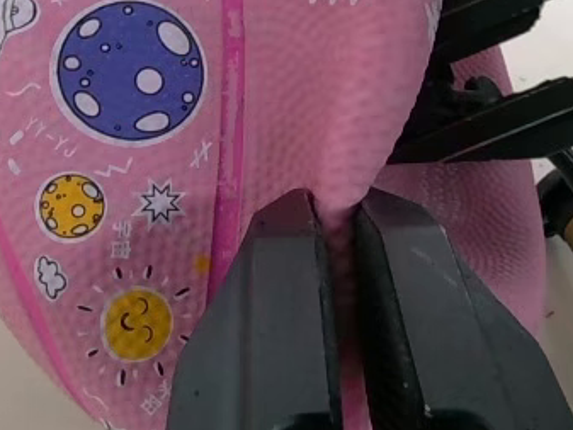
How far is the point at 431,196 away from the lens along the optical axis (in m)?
0.15

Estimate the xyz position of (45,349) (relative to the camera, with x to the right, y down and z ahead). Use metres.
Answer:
(-0.041, 0.022, 0.114)

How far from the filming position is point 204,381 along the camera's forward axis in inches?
2.50

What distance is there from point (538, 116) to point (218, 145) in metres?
0.09

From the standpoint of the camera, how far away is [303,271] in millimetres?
74

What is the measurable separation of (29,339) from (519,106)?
11.5 centimetres

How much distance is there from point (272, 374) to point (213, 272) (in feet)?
0.15

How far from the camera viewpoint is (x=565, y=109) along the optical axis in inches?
6.02

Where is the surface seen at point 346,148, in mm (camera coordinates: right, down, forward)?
(8, -9, 94)

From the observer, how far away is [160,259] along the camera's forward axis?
0.11m

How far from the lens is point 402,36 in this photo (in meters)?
0.09

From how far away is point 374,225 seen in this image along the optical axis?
0.281 feet

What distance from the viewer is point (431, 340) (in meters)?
0.07

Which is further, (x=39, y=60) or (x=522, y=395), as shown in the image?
(x=39, y=60)

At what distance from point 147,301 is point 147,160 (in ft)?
0.07

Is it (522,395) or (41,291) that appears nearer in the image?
(522,395)

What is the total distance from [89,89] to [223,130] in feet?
0.08

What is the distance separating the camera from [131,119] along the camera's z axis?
10.4 cm

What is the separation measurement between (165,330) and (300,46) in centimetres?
4.9

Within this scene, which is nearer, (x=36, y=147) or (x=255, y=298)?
(x=255, y=298)

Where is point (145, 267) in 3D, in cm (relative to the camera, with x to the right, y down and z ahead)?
(-2.2, 0.8, 10.7)
